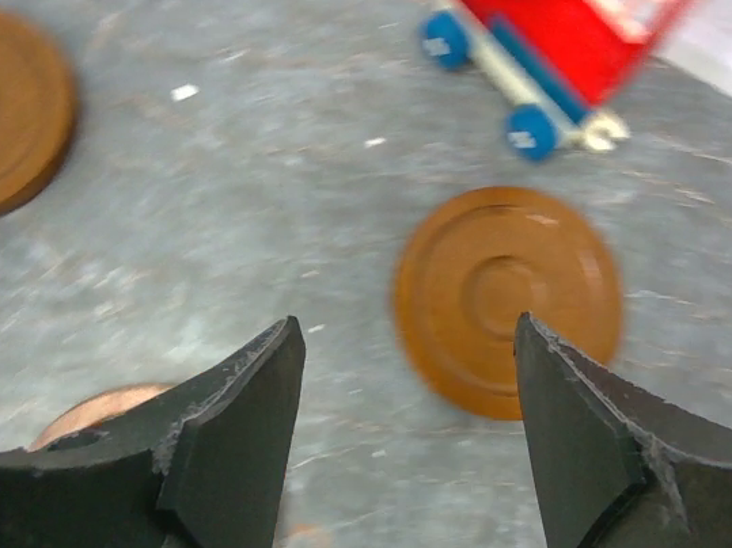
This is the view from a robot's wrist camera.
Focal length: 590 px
What is the depth value of point 251,377 (cm)?
=> 10.4
What's the camera's distance to point 246,242 (cm)?
=> 28.4
Report the point-to-point distance between point 645,459 and point 251,377. I need it in cm.
=> 6.4
